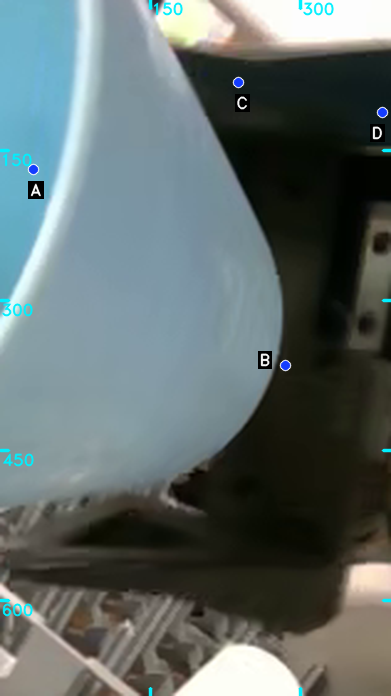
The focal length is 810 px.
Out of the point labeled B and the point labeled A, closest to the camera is the point labeled A.
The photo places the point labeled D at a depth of 178 mm.
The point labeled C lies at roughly 162 mm from the camera.
